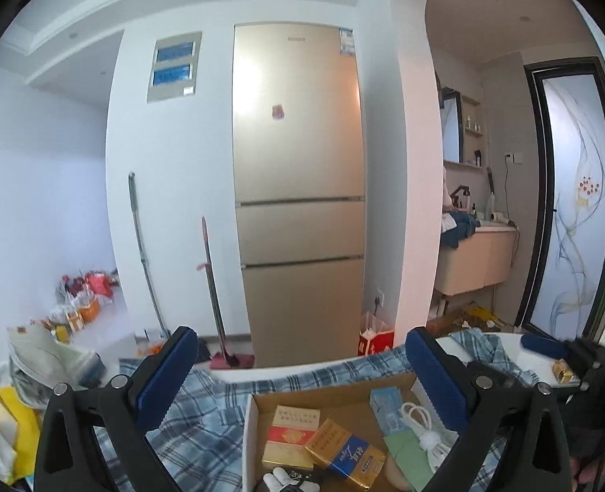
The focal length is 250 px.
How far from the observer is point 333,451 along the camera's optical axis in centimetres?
19.2

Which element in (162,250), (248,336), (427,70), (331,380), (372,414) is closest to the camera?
(372,414)

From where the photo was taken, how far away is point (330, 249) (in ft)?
3.342

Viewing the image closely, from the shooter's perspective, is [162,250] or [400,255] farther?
[162,250]

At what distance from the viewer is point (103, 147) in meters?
2.370

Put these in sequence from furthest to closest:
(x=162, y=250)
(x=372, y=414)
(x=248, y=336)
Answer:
(x=248, y=336), (x=162, y=250), (x=372, y=414)

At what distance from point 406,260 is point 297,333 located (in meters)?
0.647

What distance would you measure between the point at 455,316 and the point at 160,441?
84.35 inches

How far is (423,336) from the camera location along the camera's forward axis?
9.4 centimetres

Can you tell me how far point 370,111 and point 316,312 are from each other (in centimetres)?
121.4

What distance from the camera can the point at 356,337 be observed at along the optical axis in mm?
1151

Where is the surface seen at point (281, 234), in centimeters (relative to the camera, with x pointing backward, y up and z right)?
(-97.2, 4.4, -8.1)

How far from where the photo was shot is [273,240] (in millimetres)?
972

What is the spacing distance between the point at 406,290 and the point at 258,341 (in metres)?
0.801

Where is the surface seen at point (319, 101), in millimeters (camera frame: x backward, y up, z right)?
(-873, 574, 68)

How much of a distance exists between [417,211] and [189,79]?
1520 mm

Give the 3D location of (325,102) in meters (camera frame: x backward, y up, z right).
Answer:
(-0.877, 0.576, 0.092)

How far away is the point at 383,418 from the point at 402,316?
114.3 cm

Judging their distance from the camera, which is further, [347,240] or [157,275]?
[157,275]

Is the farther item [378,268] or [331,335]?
[378,268]

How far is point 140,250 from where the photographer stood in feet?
4.393

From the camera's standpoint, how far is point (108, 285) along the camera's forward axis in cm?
221.2

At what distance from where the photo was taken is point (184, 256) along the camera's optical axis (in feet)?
4.656
